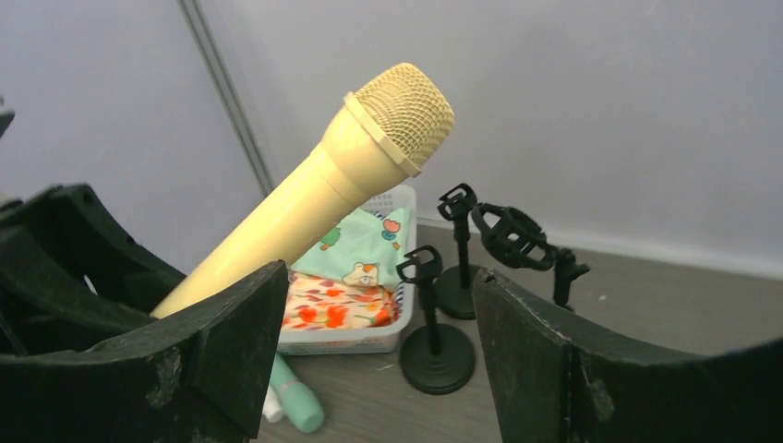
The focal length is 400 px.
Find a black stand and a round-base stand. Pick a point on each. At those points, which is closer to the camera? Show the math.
Black stand: at (455, 281), depth: about 68.3 cm
Round-base stand: at (439, 374), depth: about 55.9 cm
Depths: 55.9 < 68.3
Closer: round-base stand
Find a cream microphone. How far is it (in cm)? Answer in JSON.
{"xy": [390, 126], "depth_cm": 16.6}
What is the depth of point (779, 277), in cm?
60.4
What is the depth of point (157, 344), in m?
0.075
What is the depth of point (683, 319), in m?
0.572
